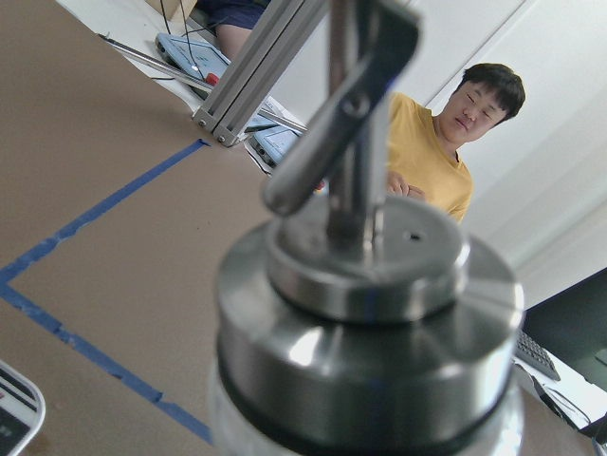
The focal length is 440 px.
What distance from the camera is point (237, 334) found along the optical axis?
0.113m

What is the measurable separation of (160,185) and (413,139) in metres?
1.134

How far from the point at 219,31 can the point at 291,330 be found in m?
1.520

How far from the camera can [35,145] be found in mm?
380

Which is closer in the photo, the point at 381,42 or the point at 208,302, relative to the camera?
the point at 381,42

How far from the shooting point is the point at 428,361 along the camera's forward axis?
10.2cm

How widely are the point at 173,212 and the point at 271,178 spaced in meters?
0.346

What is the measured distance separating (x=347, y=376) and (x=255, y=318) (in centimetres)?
2.8

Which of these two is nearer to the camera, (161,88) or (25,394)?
(25,394)

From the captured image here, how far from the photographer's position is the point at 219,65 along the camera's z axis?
1068mm

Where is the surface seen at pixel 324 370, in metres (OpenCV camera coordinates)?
(0.005, 0.033, 0.101)

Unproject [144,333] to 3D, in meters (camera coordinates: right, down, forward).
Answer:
(-0.117, 0.079, 0.322)

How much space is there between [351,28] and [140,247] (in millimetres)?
323

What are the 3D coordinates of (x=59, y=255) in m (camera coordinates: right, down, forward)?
(-0.179, 0.021, 0.320)

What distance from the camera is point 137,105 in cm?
53.8

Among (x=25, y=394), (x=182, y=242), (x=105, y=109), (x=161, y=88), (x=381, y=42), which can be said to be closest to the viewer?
(x=381, y=42)

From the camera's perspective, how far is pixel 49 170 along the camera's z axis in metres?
0.371

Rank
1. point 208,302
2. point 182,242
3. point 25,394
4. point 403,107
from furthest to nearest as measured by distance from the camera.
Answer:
1. point 403,107
2. point 182,242
3. point 208,302
4. point 25,394

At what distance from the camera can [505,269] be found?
12.8cm

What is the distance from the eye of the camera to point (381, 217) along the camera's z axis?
126 millimetres

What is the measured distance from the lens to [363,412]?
10.0cm

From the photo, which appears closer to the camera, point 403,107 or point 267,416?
point 267,416

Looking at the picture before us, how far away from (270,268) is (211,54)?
3.567ft
